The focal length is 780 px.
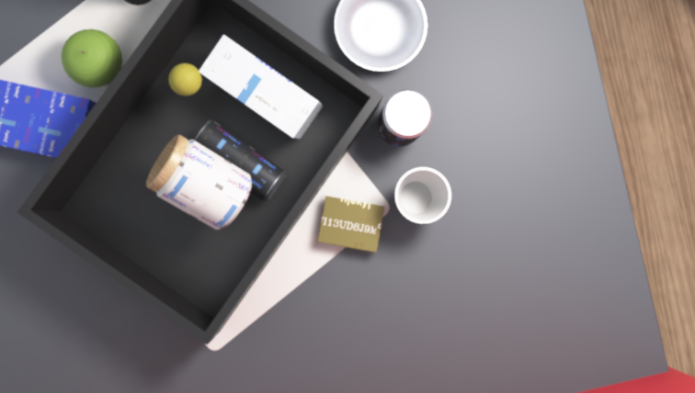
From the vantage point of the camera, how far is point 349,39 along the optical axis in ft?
3.747

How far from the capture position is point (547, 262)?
1151 mm

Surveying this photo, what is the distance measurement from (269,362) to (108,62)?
48.1 centimetres

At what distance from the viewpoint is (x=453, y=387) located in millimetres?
1141

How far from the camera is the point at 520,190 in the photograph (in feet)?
3.782

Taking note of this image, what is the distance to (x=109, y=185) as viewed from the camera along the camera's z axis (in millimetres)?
1133

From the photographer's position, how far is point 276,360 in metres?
1.135

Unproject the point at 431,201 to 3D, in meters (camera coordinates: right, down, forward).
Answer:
(0.123, 0.007, 1.142)

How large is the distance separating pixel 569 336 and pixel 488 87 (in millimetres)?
387

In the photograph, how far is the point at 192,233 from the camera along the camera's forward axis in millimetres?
1134

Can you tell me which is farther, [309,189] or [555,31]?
[555,31]

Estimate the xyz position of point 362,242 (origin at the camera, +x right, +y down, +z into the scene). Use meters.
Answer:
(0.022, 0.066, 1.116)

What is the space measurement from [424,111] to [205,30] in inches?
13.97

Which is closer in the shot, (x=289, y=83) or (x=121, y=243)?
(x=289, y=83)

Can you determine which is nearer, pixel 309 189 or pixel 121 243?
pixel 309 189

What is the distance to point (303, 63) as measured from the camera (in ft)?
3.697

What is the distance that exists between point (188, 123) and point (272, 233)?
0.662ft
